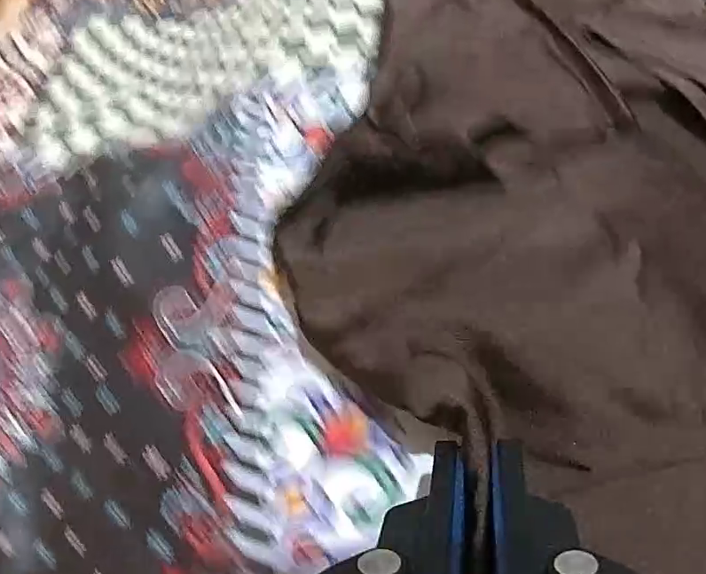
> So how far away from us is the patchwork bedspread @ column 61, row 318 in this picture?
20.8cm
> Tell me how far into the scene the dark brown garment @ column 620, row 282 sits, measured from the camera.
17.1cm
> What is the Euclidean distance between the patchwork bedspread @ column 61, row 318 and the spot at pixel column 568, row 119?
23.3cm
> How far does the camera sit from the spot at pixel column 671, row 4?
26.9cm
